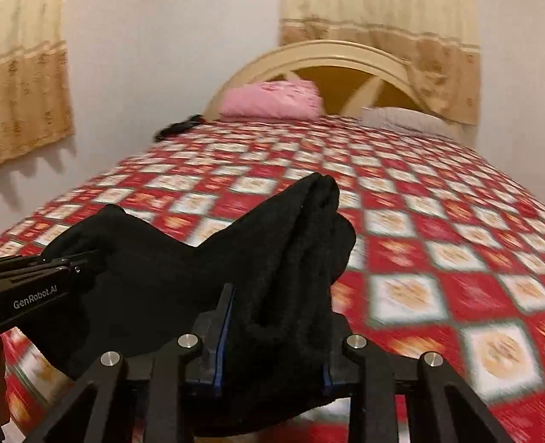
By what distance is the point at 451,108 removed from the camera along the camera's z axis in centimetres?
133.6

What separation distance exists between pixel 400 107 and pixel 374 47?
0.457 meters

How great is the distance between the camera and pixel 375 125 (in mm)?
1319

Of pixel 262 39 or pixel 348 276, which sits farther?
pixel 262 39

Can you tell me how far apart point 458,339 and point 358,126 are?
126.9cm

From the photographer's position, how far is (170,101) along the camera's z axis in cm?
184.3

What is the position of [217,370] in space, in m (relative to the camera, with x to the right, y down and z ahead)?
(-0.015, 0.041, 0.063)

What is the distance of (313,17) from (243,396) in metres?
1.925

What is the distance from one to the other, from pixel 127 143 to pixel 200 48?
0.901 metres

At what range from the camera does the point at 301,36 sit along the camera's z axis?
56.44 inches

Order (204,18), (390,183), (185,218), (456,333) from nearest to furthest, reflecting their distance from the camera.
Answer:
(456,333) → (185,218) → (390,183) → (204,18)

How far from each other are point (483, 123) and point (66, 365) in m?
2.220

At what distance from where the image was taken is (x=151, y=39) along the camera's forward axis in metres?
1.606

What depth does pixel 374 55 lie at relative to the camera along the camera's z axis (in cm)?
136.2

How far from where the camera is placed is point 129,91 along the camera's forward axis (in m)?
1.566

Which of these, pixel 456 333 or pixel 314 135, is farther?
pixel 314 135

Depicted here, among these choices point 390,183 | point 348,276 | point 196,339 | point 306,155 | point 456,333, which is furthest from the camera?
point 306,155

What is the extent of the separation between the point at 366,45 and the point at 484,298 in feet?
5.818

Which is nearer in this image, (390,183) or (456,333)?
(456,333)

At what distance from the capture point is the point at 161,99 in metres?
1.844

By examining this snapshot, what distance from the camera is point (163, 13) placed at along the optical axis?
149.1 centimetres

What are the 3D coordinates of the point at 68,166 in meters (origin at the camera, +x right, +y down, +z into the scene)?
(-1.222, -0.331, 1.203)

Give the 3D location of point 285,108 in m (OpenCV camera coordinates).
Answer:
(0.070, -0.606, 1.318)
